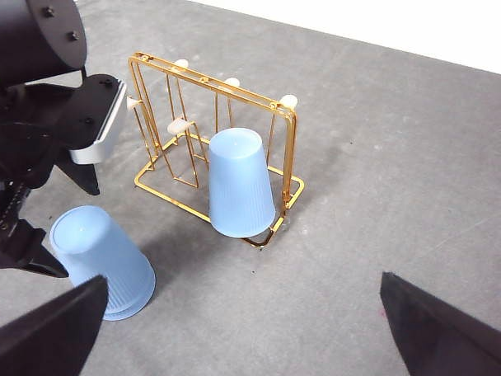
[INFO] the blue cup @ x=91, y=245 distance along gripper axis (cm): 20
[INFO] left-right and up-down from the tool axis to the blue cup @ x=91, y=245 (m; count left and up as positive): +0.14, -0.09
